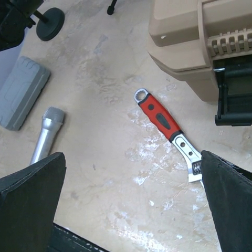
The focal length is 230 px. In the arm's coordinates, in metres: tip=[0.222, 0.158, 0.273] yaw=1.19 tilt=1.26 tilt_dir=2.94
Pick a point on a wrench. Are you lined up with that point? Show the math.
Wrench: at (167, 126)
Spot straight below the gripper: (213, 201)
Gap right in the image ≈ -0.058 m
Gap up in the image ≈ 0.132 m
Image right, in the arm's axes = (cos(yaw), sin(yaw)) = (cos(1.19), sin(1.19)) = (0.372, 0.928)
Image up, in the arm's axes = (-sin(yaw), cos(yaw)) = (-0.928, 0.372)
Move = gap right × image right + gap up × image up = -0.058 × (0.372, 0.928) + 0.132 × (-0.928, 0.372) = (-0.144, -0.005) m
Target = tip + move = (0.222, 0.158) + (-0.144, -0.005) = (0.078, 0.153) m
Length of the move = √((-0.144)² + (-0.005)²) = 0.144 m
Lined up (within 0.02 m)? 0.144 ≥ 0.02, so no
